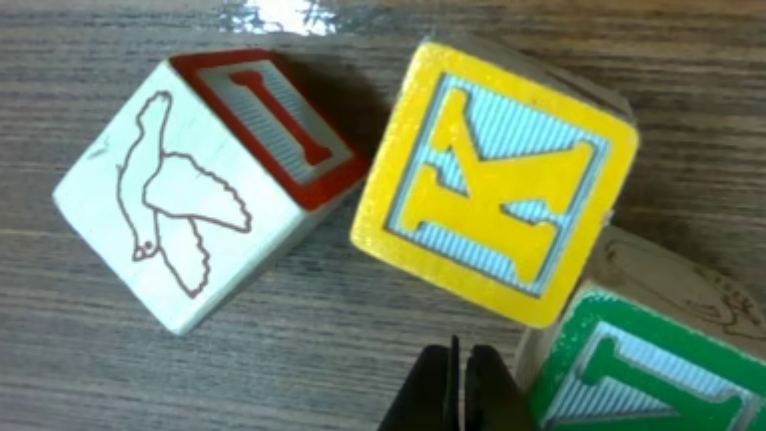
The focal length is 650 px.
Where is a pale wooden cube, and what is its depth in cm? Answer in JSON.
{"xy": [216, 170], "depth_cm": 8.9}
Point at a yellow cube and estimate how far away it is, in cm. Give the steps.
Pixel: (503, 158)
Opposite edges: (386, 134), (607, 222)
Size in pixels = sqrt((607 - 386)^2 + (222 - 134)^2) = 238 px
Physical size ≈ 2.9 cm
Depth = focal length * physical size / size in pixels = 650 * 2.9 / 238 = 7.9 cm
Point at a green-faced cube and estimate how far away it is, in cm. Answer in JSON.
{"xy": [655, 376], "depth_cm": 8.1}
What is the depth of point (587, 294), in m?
0.081
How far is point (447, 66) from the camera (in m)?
0.079
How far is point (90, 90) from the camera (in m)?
0.125
